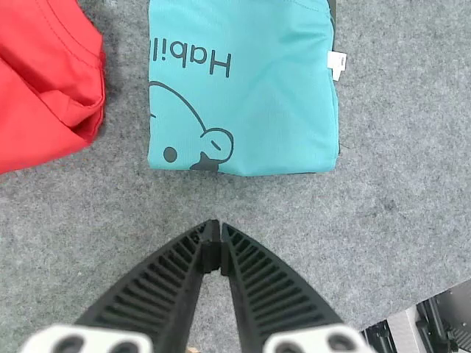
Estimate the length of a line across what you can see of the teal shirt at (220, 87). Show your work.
Actual span: about 13.8 cm
Opposite edges: (149, 87), (334, 87)
Span in the image = 334 - 149 = 185 px
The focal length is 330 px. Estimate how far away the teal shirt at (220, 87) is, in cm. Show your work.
Depth = focal length * actual span / span in the image = 330 * 13.8 / 185 = 24.6 cm
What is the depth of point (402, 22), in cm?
34.1
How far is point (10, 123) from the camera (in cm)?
21.8
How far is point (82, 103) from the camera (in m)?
0.24
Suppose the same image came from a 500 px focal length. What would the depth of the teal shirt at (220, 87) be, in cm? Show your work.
Depth = focal length * actual span / span in the image = 500 * 13.8 / 185 = 37.3 cm
